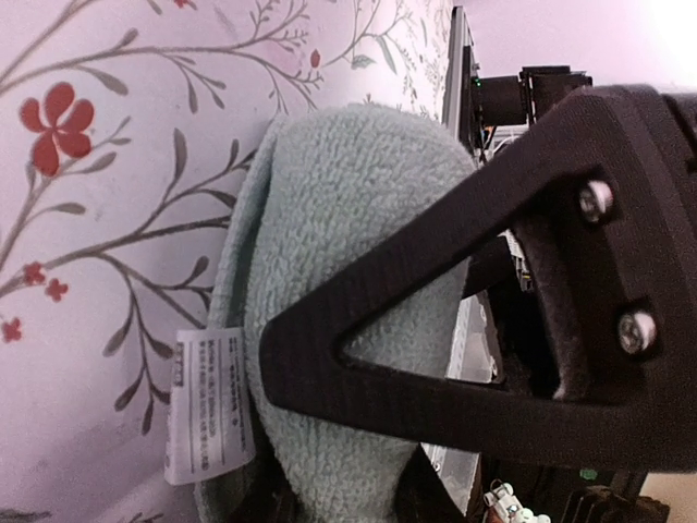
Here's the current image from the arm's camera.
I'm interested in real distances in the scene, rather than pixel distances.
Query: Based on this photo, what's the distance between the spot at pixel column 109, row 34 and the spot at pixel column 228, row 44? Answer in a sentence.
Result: The real-world distance between the spot at pixel column 109, row 34 and the spot at pixel column 228, row 44 is approximately 1.4 in.
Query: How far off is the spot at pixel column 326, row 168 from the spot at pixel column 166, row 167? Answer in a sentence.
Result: distance from the spot at pixel column 166, row 167 to the spot at pixel column 326, row 168 is roughly 1.3 in
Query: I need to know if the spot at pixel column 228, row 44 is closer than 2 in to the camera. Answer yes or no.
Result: No
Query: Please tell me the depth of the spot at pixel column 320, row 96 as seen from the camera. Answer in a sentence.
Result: From where the picture was taken, the spot at pixel column 320, row 96 is about 4.8 in away.
